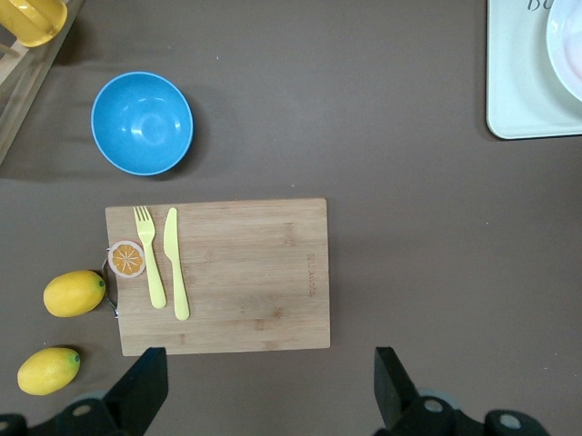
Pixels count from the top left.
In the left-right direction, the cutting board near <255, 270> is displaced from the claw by 48 millimeters to the left.
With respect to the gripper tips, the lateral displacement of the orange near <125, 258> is 243 millimeters to the left.
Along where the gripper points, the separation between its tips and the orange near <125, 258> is 363 millimeters.
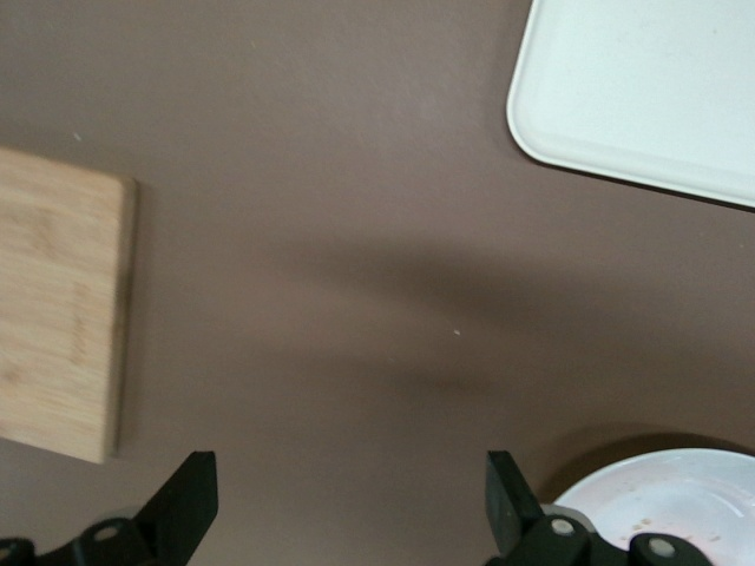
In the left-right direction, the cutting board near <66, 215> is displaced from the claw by 219 millimeters to the left.
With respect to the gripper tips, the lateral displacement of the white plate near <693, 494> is 241 millimeters to the right.
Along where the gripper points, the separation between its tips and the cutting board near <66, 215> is 175 millimeters.
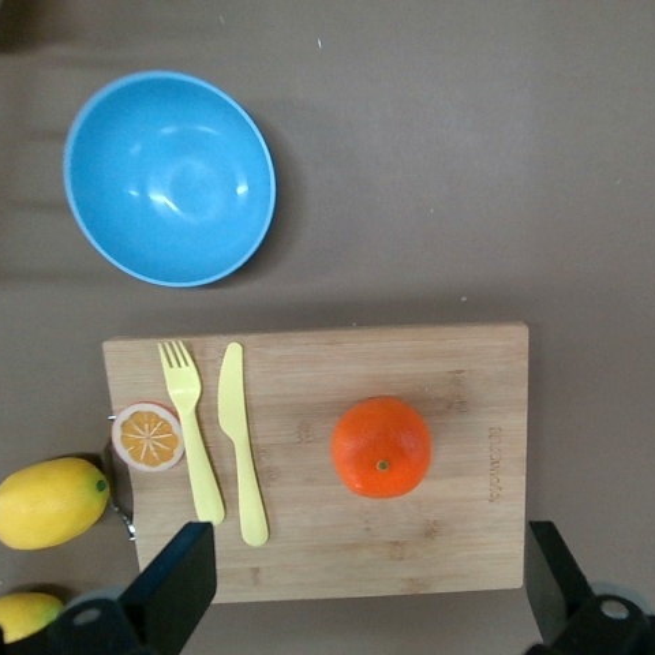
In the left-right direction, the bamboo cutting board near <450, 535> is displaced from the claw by 49 millimeters to the right.
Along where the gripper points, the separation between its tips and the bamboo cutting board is 275 millimeters.
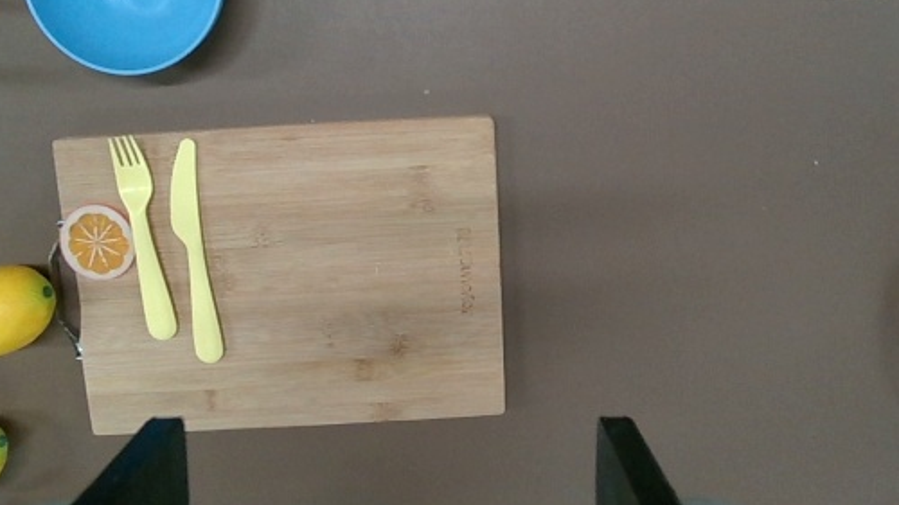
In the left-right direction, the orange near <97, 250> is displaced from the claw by 247 millimeters to the left.
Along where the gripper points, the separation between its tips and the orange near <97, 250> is 359 millimeters.
